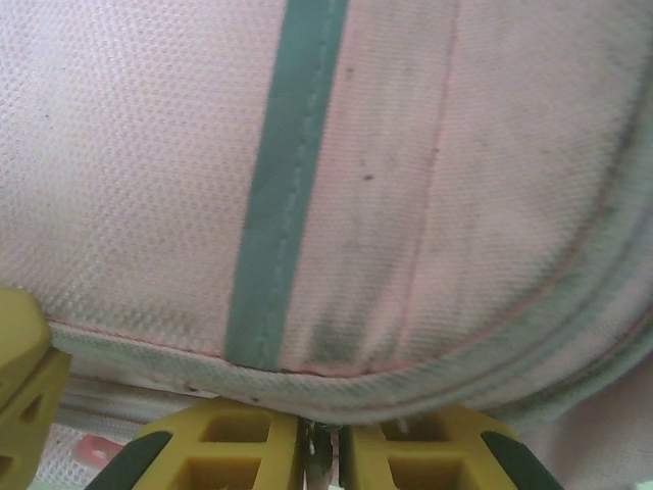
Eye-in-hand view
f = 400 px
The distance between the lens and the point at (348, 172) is 6.7 cm.
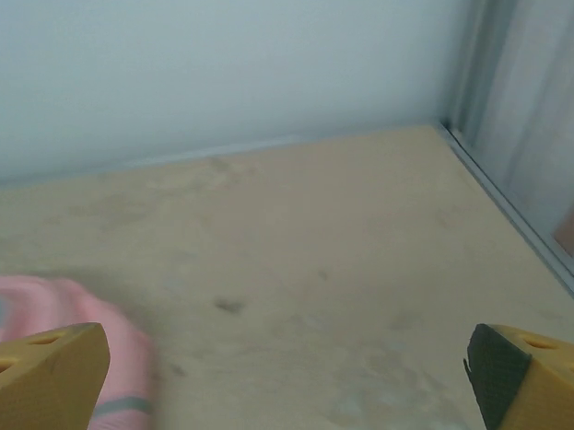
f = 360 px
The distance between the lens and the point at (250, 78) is 56.6 cm.
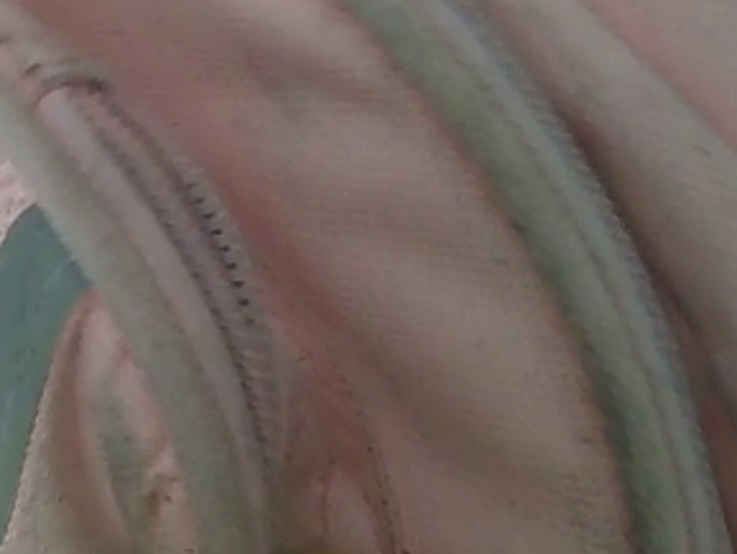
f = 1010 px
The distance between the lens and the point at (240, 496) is 8.0 cm.
